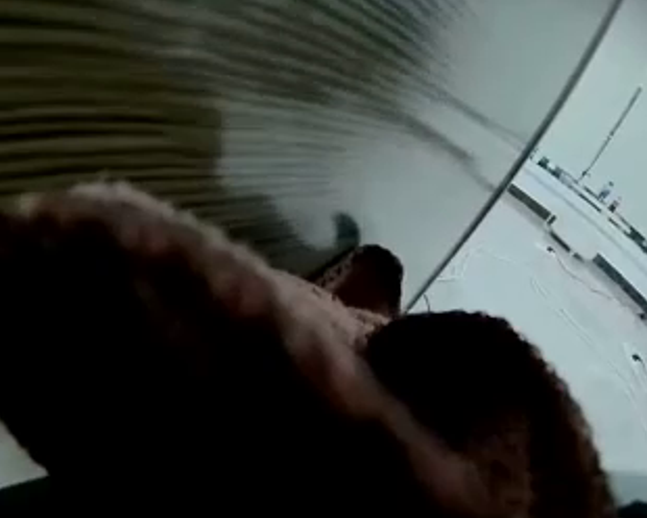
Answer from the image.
**Can you tell if the point at (x=487, y=295) is more than 70 centimetres away from the camera? Answer yes or no.**
yes

**Pick the farther one: the point at (x=587, y=168) or the point at (x=497, y=253).**
the point at (x=587, y=168)

**Which of these two is further from the camera: the point at (x=583, y=159), the point at (x=483, y=262)?**
the point at (x=583, y=159)

**Say which is nearer to the lens: the point at (x=483, y=270) or the point at (x=589, y=222).**
the point at (x=483, y=270)

**dist the point at (x=587, y=168) to the point at (x=487, y=295)? Roughly is fine. Write numbers in words.**
two hundred sixty-one centimetres

